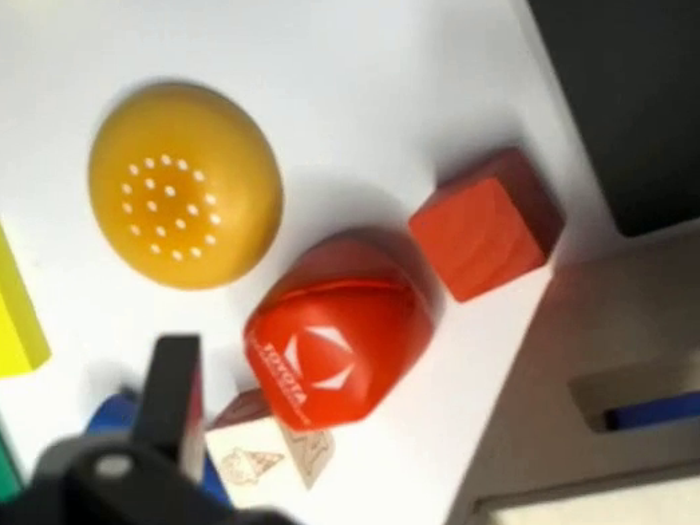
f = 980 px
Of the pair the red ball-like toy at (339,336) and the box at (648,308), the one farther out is the red ball-like toy.
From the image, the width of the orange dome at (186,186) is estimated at 3 inches.
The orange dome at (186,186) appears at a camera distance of 12 inches.
